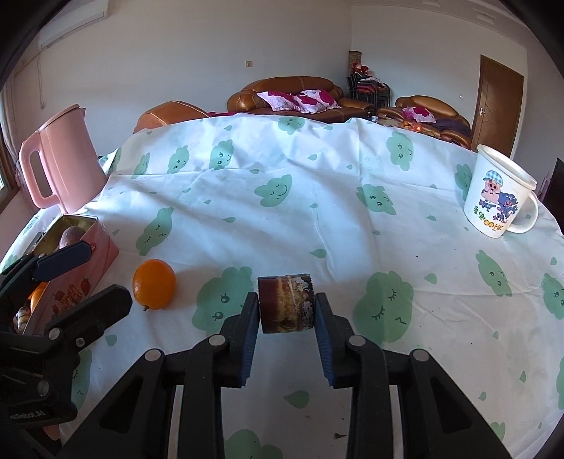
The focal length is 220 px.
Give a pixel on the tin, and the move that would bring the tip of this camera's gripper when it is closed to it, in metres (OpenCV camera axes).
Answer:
(103, 247), offset (-0.194, -0.032, 0.041)

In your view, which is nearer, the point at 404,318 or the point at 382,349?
the point at 382,349

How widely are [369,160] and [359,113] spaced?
9.791 ft

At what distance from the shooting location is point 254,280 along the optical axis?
6.53 inches

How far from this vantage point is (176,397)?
0.313 ft

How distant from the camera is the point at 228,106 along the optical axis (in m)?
2.19

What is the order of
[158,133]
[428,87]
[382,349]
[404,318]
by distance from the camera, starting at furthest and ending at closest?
[428,87]
[158,133]
[404,318]
[382,349]

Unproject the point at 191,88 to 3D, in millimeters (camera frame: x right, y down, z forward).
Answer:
(-1052, -1753, 1818)

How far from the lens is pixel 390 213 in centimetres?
21.6

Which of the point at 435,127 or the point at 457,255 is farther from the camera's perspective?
the point at 435,127

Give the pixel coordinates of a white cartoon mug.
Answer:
(496, 197)

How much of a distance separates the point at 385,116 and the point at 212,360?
3.49 m

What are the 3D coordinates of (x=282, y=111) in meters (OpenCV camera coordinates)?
(-0.021, -1.364, 1.949)

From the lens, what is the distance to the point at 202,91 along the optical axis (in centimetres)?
192.5

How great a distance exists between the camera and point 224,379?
2.51 inches

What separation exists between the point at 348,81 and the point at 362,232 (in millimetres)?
4299

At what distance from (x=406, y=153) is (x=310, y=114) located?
226.6 cm

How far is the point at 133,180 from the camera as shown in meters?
0.32

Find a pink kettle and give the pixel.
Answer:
(60, 166)

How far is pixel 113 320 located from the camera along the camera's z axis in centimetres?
7.8
